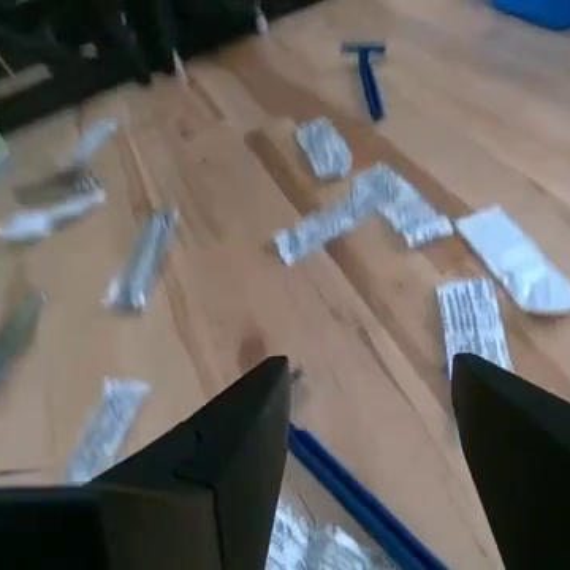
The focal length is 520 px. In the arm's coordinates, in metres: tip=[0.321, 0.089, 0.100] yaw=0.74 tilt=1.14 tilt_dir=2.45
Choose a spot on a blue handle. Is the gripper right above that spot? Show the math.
Blue handle: pixel (350, 491)
Spot straight below the gripper: (446, 542)
Gap right in the picture ≈ -0.034 m
Gap up in the picture ≈ 0.020 m
Picture right, in the arm's axes = (cos(yaw), sin(yaw)) = (cos(0.74), sin(0.74)) = (0.738, 0.674)
Picture up, in the arm's axes = (-sin(yaw), cos(yaw)) = (-0.674, 0.738)
Move = gap right × picture right + gap up × picture up = -0.034 × (0.738, 0.674) + 0.020 × (-0.674, 0.738) = (-0.039, -0.008) m
Goal = tip + move = (0.321, 0.089) + (-0.039, -0.008) = (0.282, 0.081) m
Distance to move = √((-0.039)² + (-0.008)²) = 0.040 m
Lined up (within 0.02 m)? 0.040 ≥ 0.02, so no
